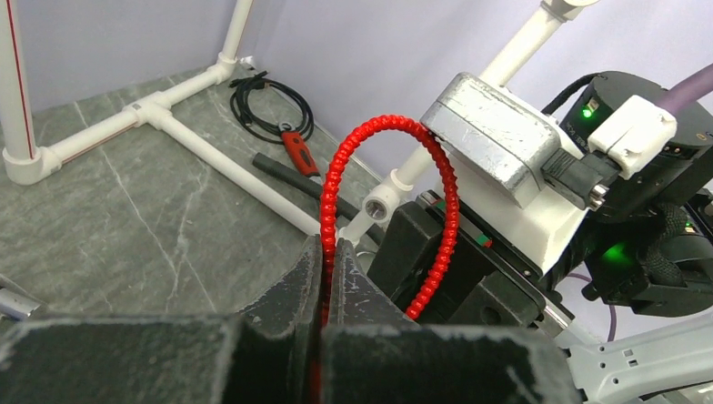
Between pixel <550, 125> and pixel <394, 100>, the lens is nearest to pixel <550, 125>.
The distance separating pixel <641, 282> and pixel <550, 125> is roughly 153 mm.
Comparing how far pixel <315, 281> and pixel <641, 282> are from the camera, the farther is pixel <641, 282>.
